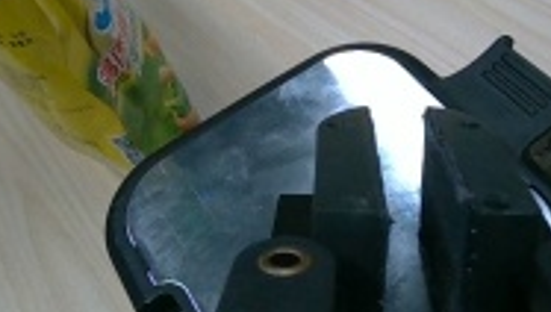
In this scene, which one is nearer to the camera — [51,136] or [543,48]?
[543,48]

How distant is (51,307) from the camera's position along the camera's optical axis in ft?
0.745

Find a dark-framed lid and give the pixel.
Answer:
(307, 136)

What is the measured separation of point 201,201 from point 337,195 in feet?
0.174

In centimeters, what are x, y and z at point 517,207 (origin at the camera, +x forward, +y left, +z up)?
(7.2, -2.8, -0.6)

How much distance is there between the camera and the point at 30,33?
0.520 feet

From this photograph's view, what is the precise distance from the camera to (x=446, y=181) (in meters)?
0.082

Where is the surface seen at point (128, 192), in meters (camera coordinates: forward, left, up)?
(0.133, 0.029, -0.007)

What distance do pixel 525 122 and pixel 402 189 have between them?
0.079ft

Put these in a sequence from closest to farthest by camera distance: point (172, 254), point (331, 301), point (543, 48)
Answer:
1. point (331, 301)
2. point (172, 254)
3. point (543, 48)

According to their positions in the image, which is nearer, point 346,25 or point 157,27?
point 346,25

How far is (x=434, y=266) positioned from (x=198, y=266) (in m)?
0.036

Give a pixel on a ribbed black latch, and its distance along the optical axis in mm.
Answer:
[520,98], 113 mm

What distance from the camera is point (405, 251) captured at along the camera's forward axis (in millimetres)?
93

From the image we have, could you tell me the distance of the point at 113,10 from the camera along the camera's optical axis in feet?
0.586

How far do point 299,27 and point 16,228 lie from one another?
5.35 inches

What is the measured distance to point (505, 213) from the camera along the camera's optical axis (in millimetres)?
71

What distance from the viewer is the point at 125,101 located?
0.185 meters

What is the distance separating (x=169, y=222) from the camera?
12.6cm
